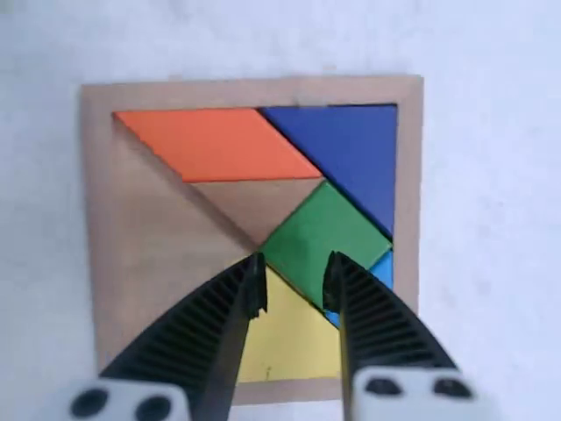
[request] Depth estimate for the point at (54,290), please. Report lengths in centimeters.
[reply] The camera is separated from the point at (54,290) by 15.2 cm.
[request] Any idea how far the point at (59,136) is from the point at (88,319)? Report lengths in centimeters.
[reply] The 3D distance between the point at (59,136) and the point at (88,319) comes to 7.0 cm.
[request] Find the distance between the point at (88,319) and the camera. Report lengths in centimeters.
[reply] Relative to the camera, the point at (88,319) sits at a depth of 15.3 cm.
